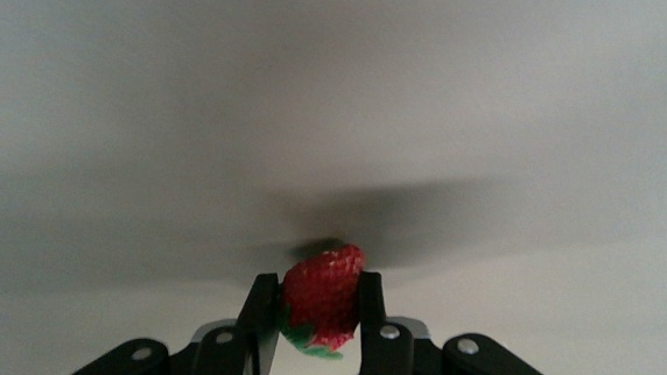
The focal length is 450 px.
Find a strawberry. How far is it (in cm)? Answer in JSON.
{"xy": [320, 285], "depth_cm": 14.5}
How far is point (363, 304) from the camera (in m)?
0.137
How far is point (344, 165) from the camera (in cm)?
14.5
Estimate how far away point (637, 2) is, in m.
0.120
